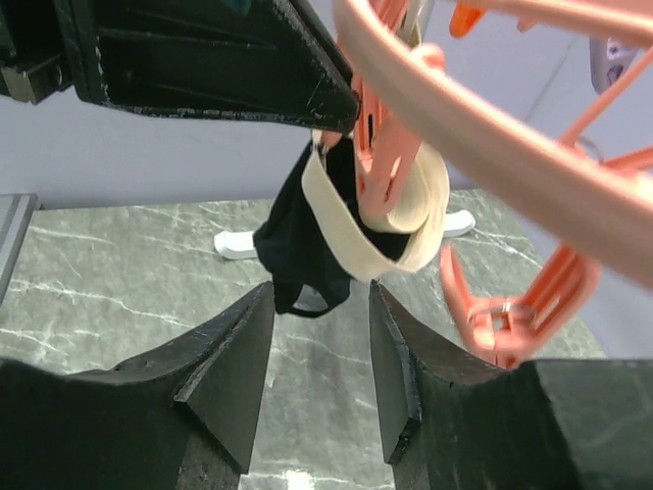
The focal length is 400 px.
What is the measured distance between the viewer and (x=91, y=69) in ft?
0.37

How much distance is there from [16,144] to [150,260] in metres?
0.21

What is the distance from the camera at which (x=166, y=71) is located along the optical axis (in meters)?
0.13

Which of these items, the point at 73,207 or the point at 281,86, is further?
the point at 73,207

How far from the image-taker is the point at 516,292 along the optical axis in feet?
1.82

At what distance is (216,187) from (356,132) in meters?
0.46

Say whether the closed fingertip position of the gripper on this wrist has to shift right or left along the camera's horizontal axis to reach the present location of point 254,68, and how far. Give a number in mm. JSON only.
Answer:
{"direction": "left", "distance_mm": 20}

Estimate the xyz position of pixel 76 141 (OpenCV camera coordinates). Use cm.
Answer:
(-32.0, -12.6, 49.2)

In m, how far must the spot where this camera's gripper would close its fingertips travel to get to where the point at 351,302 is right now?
0.36

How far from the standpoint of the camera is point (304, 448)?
0.39m

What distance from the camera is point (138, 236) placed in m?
0.52

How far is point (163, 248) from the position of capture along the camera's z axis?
1.694 feet

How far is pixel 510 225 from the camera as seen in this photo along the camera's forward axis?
644 mm

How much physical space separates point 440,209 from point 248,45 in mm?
146

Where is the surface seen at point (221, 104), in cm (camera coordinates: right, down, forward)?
(-3.7, -4.5, 13.1)

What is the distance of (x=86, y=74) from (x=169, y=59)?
24 millimetres

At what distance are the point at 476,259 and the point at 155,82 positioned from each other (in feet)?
1.75

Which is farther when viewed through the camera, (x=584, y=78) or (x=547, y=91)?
(x=547, y=91)

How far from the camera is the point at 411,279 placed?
545 millimetres

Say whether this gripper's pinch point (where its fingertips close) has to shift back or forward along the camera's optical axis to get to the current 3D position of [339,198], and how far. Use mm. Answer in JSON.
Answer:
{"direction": "forward", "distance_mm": 34}

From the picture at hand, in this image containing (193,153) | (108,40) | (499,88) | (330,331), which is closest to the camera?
(108,40)

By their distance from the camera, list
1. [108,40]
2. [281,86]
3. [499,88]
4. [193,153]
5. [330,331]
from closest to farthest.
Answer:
[108,40] → [281,86] → [330,331] → [193,153] → [499,88]

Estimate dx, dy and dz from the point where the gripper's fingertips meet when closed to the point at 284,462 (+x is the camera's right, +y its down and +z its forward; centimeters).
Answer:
(-4.2, 19.0, 22.9)

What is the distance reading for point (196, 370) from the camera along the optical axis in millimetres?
72

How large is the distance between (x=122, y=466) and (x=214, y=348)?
1.32 inches

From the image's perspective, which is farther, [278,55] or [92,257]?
[92,257]

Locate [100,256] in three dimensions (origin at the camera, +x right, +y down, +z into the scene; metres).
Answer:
(-0.290, 0.017, 0.494)
